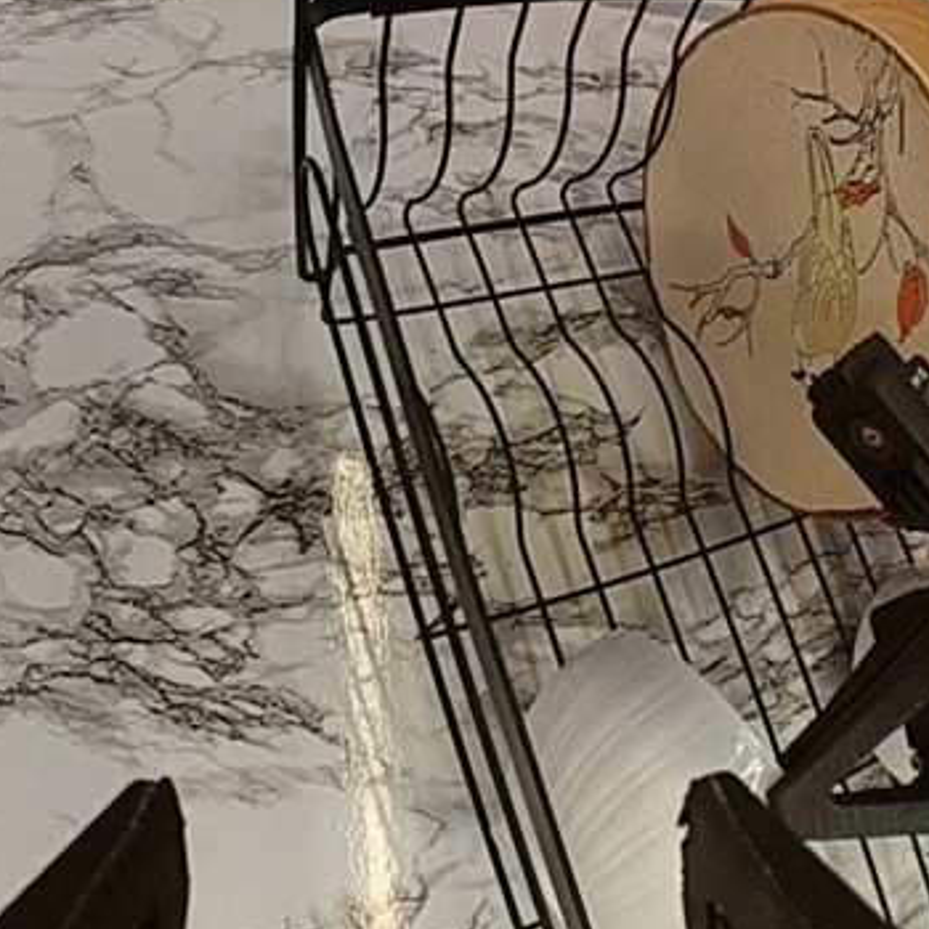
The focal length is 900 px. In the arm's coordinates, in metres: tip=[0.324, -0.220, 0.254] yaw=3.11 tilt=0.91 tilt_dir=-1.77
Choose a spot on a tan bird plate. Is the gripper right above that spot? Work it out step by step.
Tan bird plate: pixel (808, 195)
Where the gripper would land: (302, 797)
Offset right in the image ≈ 0.174 m
Offset up in the image ≈ 0.206 m
Image right, in the arm's axes = (cos(yaw), sin(yaw)) = (cos(3.11), sin(3.11)) = (-1.000, 0.032)
Image up, in the arm's axes = (-sin(yaw), cos(yaw)) = (-0.032, -1.000)
Move = offset right · image right + offset up · image up = 0.174 · (-1.000, 0.032) + 0.206 · (-0.032, -1.000) = (-0.181, -0.200) m
Target = tip + move = (0.324, -0.220) + (-0.181, -0.200) = (0.143, -0.420) m
Length of the move = √((-0.181)² + (-0.200)²) = 0.270 m
Lined up (within 0.02 m)? 0.270 ≥ 0.02, so no
